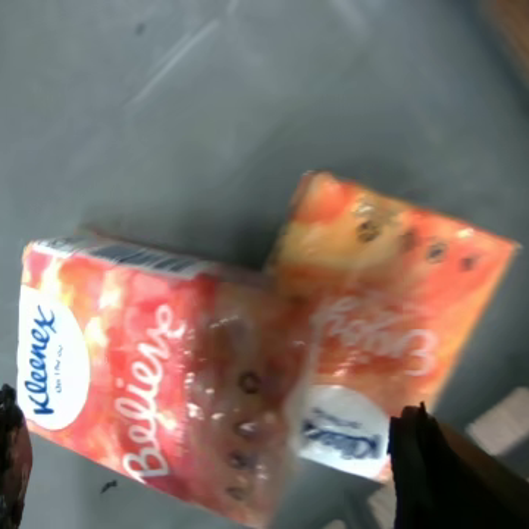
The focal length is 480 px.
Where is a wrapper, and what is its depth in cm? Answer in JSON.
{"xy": [393, 269], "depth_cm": 11.2}
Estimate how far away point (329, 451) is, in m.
0.127
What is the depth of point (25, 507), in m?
0.163
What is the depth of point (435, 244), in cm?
11.1
